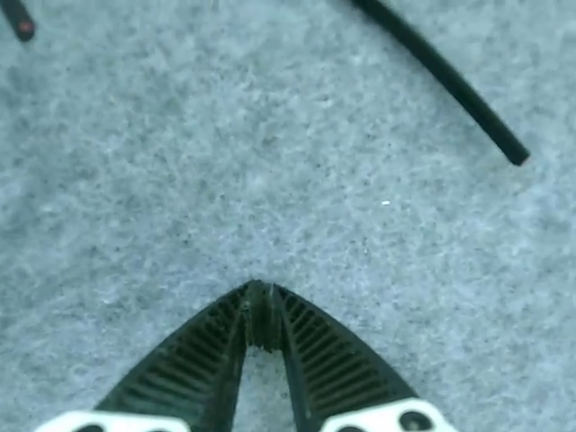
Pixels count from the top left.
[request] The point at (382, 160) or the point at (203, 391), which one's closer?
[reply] the point at (203, 391)
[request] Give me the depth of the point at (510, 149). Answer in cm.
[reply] 11.0 centimetres
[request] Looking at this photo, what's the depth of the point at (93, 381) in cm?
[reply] 12.1 centimetres
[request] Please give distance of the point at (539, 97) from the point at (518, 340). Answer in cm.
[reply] 7.1 centimetres
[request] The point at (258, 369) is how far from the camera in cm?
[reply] 12.3 centimetres
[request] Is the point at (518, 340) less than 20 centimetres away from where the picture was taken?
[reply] yes
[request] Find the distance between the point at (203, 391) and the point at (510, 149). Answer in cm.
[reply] 9.8 centimetres
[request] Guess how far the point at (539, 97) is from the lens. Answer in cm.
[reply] 11.0 centimetres
